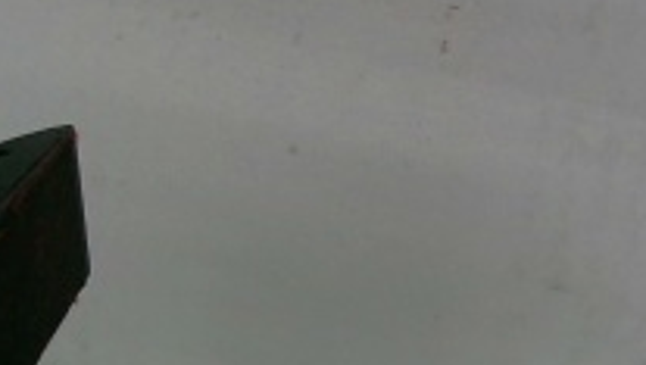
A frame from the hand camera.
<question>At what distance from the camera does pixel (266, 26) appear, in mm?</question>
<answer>214 millimetres</answer>
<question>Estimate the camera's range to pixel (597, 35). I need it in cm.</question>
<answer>20.3 centimetres</answer>
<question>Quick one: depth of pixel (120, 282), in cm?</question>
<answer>23.7 centimetres</answer>
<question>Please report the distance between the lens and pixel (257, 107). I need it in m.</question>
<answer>0.219 metres</answer>
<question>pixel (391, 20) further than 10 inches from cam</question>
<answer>no</answer>
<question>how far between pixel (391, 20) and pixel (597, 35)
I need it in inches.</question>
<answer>2.5 inches</answer>
